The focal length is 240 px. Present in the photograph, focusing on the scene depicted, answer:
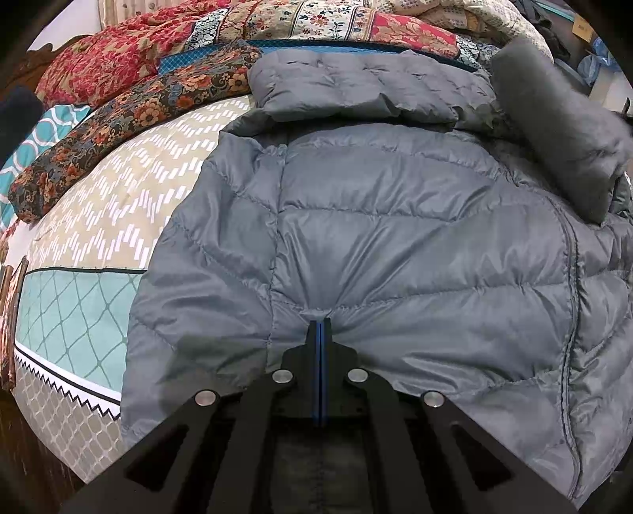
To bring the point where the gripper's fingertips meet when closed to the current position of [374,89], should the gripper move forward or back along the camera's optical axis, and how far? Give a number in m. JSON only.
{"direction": "forward", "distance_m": 0.028}

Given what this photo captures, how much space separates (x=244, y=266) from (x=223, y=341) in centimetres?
3.6

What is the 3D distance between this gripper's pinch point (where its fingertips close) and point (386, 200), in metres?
0.084

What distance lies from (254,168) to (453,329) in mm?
147

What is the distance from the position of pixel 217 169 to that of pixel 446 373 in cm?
16.4

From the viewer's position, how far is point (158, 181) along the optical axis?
0.159 m

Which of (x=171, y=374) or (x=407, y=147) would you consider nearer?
(x=171, y=374)

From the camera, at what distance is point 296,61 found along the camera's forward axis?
0.173m

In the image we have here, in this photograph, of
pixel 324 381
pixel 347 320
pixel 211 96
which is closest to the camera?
pixel 324 381

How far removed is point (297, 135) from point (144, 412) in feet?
0.652

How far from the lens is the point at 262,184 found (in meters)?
0.137

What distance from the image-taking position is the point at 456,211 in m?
0.132

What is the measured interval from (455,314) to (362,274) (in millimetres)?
50

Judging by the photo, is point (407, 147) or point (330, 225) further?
point (407, 147)

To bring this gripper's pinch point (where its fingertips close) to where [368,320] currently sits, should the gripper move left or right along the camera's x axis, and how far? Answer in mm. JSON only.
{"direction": "right", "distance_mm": 24}

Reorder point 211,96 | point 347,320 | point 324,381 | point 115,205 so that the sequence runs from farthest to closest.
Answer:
point 211,96, point 115,205, point 347,320, point 324,381

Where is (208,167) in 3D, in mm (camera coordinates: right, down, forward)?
(-67, -62, 130)

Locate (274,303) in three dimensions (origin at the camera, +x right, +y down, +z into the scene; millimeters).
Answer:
(-20, 16, 111)

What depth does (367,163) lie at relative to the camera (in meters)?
0.148

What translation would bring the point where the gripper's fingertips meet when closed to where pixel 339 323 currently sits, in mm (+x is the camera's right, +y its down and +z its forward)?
(10, -10, -21)

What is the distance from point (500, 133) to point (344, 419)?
301 millimetres

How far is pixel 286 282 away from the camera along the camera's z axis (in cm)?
11.4

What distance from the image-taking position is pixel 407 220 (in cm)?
12.7

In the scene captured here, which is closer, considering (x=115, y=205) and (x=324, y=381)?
(x=324, y=381)

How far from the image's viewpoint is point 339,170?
143 mm

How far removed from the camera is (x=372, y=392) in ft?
0.219

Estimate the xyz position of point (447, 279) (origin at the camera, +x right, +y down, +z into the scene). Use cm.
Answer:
(6.5, 0.6, 10.9)
